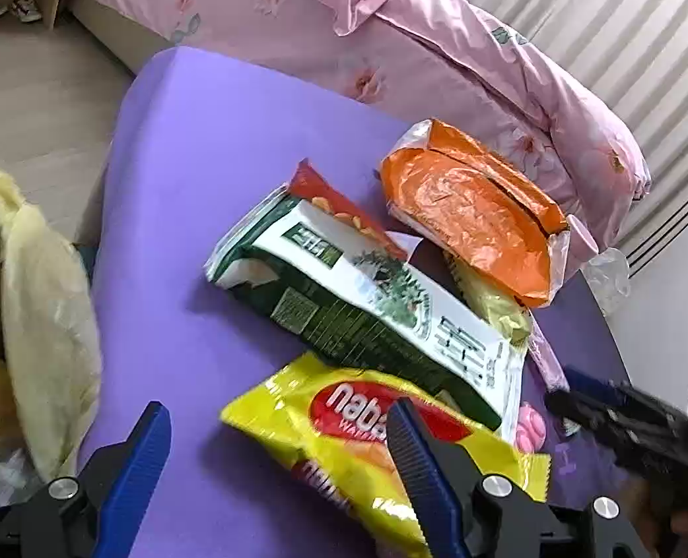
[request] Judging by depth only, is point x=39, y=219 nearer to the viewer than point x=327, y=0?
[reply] yes
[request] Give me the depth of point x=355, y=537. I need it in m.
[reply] Point x=355, y=537 sits about 0.137 meters away.
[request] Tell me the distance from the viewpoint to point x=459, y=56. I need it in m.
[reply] The depth is 0.600 meters.
